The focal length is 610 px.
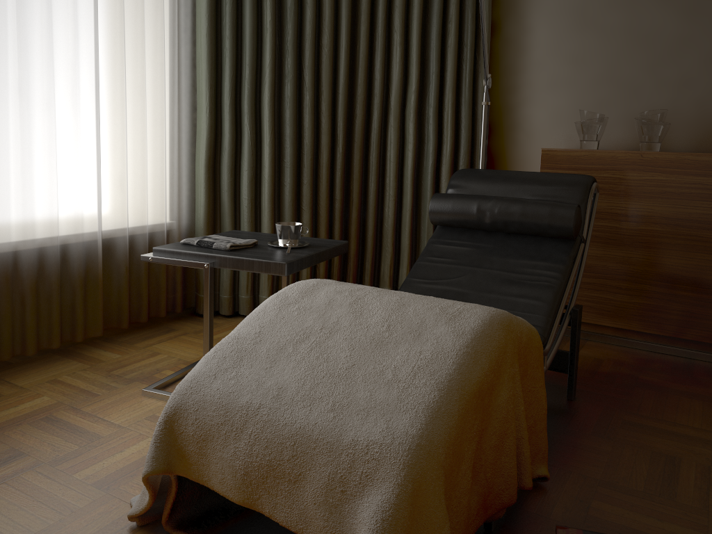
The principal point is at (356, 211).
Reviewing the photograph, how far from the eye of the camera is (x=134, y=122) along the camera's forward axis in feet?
8.95

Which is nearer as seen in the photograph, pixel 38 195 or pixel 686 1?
pixel 38 195

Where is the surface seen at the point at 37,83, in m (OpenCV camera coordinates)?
(-1.21, -0.49, 2.33)

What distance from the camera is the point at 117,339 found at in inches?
106

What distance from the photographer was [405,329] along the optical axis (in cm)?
137

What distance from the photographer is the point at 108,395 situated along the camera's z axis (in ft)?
6.94

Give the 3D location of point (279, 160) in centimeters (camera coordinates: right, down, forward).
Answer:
(-38, -25, 308)

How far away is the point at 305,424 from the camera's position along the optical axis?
3.85 feet

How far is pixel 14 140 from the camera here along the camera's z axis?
228 centimetres

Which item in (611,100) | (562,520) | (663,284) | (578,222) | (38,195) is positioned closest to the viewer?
(562,520)

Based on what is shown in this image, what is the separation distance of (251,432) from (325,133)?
2065 mm

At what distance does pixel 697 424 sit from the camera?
2041 mm

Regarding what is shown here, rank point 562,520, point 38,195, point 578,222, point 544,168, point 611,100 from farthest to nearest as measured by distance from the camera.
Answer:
point 611,100 → point 544,168 → point 38,195 → point 578,222 → point 562,520

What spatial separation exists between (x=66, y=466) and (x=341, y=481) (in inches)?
38.1

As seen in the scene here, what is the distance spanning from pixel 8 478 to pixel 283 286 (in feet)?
3.76

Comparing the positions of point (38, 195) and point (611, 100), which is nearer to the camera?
point (38, 195)

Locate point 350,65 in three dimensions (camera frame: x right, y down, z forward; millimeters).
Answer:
(-31, -757, 3184)

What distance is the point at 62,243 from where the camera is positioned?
2.48 meters

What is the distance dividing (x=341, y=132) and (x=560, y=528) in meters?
2.17

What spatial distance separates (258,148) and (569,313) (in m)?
1.68

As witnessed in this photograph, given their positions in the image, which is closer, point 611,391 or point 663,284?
point 611,391

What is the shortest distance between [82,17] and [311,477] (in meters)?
2.09

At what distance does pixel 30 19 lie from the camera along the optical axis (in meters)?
2.27
